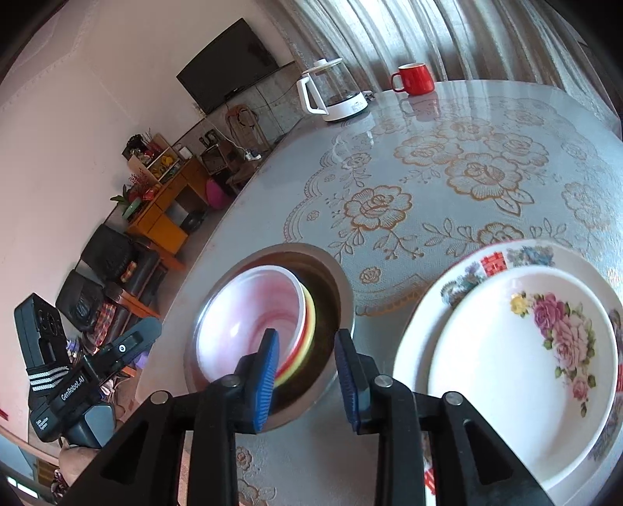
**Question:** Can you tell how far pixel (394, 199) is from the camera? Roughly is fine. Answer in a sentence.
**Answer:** In this image, the depth of pixel (394, 199) is roughly 28 centimetres.

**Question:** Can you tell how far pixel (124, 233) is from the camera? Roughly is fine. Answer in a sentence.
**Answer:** In this image, the depth of pixel (124, 233) is roughly 218 centimetres.

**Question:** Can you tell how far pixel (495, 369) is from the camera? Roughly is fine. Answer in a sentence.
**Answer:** In this image, the depth of pixel (495, 369) is roughly 12 centimetres.

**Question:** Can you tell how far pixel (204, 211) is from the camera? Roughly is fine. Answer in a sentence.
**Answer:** In this image, the depth of pixel (204, 211) is roughly 292 centimetres.

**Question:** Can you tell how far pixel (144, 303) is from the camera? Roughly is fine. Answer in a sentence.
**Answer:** In this image, the depth of pixel (144, 303) is roughly 230 centimetres.

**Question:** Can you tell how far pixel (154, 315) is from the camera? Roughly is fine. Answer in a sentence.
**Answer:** In this image, the depth of pixel (154, 315) is roughly 210 centimetres.

